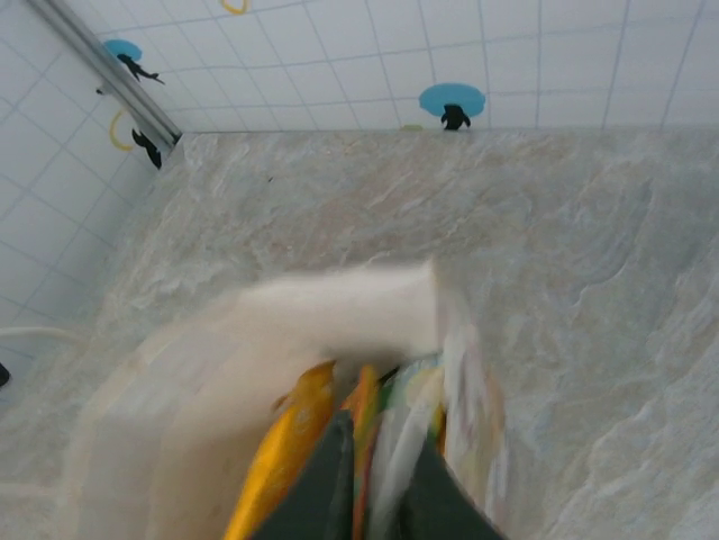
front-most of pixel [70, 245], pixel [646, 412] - pixel [646, 412]
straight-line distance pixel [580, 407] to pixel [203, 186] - 24.7 inches
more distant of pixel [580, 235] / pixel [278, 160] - pixel [278, 160]
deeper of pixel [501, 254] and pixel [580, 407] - pixel [501, 254]
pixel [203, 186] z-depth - 28.6 inches
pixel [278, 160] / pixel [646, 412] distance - 22.7 inches
